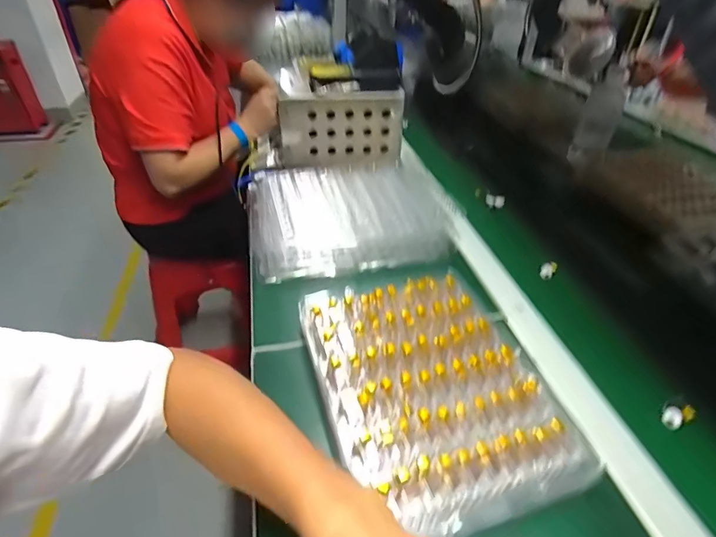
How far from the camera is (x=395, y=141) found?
2.471 ft

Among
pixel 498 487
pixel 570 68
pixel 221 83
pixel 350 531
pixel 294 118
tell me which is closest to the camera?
pixel 350 531

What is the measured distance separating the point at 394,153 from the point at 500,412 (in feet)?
1.70

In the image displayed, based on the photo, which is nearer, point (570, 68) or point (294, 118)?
point (294, 118)

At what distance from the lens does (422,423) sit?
358 millimetres

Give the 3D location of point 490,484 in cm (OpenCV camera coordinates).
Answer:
(10.1, 16.5, 32.7)

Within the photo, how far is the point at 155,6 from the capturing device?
0.80 metres

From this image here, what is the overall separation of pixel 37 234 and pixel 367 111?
90.2 cm

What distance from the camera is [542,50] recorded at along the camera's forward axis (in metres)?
1.64

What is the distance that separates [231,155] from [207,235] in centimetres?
23.6

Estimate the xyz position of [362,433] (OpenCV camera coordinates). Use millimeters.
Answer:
(4, 135, 352)

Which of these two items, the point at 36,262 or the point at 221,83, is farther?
the point at 36,262

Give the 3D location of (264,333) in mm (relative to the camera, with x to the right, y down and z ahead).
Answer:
(-123, 85, 563)

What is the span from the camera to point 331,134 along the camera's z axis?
716mm

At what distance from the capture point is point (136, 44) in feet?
2.50

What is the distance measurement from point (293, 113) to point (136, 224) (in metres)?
0.56

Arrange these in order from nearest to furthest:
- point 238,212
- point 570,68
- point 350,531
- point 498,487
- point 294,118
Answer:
1. point 350,531
2. point 498,487
3. point 294,118
4. point 238,212
5. point 570,68

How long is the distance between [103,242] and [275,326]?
2.491 ft

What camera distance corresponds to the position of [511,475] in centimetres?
32.8

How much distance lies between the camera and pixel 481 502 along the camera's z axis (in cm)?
32.1

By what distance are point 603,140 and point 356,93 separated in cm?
51.4

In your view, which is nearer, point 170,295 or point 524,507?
point 524,507

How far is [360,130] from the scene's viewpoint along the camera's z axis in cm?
71.8
